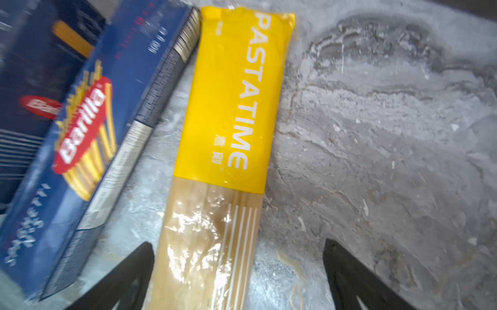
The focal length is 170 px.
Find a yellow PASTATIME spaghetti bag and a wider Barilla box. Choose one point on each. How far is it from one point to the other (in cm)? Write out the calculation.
Yellow PASTATIME spaghetti bag: pixel (206, 250), depth ≈ 14.0 cm
Wider Barilla box: pixel (50, 31), depth ≈ 13.8 cm
Offset in the image plane ≈ 20.6 cm
Depth offset = 14.0 − 13.8 = 0.2 cm
Total distance = √(offset in the image plane² + depth offset²) = √(20.6² + 0.2²) = 20.6 cm
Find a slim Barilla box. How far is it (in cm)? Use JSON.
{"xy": [64, 199], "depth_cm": 14.0}
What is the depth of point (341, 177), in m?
0.155
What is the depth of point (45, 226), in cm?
14.0
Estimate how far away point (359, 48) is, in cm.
16.6
